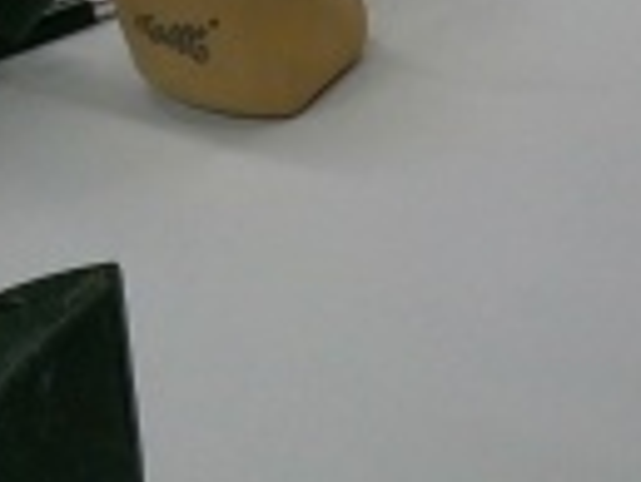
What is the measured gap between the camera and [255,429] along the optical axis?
26.6cm

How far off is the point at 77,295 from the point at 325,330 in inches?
7.88

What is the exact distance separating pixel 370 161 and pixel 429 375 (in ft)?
0.317

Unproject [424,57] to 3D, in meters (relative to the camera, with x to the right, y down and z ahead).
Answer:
(0.038, -0.066, 0.388)

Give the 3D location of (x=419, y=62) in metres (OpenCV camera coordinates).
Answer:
(0.036, -0.064, 0.386)

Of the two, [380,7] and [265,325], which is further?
[380,7]

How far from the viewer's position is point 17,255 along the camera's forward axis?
13.50 inches

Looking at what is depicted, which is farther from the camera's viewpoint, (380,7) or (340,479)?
(380,7)

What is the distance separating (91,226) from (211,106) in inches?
2.36

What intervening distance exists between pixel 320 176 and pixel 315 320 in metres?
0.066

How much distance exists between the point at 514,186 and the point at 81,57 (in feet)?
0.647

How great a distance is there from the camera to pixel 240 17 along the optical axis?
348 millimetres

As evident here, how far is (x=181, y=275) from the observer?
31.9cm

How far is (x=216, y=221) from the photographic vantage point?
337 millimetres

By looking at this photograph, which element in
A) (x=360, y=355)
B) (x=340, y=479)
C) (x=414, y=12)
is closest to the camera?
(x=340, y=479)

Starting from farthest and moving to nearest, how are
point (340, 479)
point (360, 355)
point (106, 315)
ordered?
point (360, 355), point (340, 479), point (106, 315)

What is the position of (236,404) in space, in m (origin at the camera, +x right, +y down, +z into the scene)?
(-0.020, 0.041, 0.275)

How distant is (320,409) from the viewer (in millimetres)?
267

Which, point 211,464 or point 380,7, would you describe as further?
point 380,7

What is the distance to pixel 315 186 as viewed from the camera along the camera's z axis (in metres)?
0.340

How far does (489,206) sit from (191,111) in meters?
0.125

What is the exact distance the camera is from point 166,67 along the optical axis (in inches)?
14.79

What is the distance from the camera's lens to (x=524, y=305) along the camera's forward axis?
0.914 feet
